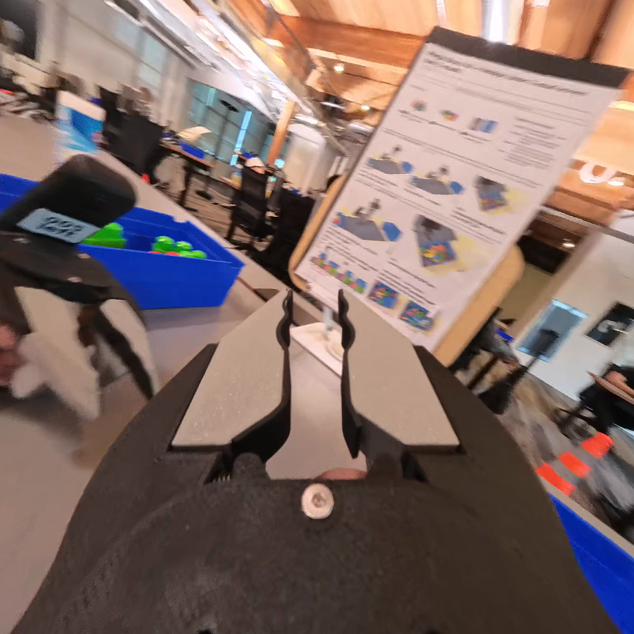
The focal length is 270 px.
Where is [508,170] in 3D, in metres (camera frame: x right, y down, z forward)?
(0.280, -0.215, 0.392)

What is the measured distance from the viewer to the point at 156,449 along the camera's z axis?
0.062 m

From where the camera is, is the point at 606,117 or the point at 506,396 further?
the point at 606,117

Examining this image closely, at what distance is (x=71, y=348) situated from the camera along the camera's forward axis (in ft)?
0.565

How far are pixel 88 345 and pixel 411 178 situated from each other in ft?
1.589

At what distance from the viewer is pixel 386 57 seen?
12.263 feet

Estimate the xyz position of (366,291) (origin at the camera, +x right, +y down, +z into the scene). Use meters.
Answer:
(0.087, -0.045, 0.469)

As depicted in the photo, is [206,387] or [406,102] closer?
[206,387]

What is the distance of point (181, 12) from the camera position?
4433 mm

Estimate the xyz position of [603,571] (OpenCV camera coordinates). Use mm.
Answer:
(294, 261, 276)

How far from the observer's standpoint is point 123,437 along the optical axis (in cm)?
6.4

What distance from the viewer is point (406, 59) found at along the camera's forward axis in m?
3.613

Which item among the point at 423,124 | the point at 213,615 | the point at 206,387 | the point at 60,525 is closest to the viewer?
the point at 213,615

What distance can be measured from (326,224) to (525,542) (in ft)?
1.658

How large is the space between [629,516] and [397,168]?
10.047 ft

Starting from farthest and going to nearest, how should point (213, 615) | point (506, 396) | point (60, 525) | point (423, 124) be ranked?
1. point (506, 396)
2. point (423, 124)
3. point (60, 525)
4. point (213, 615)

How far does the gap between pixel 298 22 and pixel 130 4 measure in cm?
309.7

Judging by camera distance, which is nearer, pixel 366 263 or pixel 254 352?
pixel 254 352

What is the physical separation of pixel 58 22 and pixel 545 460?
8.992 m

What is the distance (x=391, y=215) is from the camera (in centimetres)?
45.6

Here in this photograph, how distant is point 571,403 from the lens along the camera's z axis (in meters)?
4.910

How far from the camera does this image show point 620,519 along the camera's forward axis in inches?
76.76

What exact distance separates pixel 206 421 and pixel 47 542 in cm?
21.6
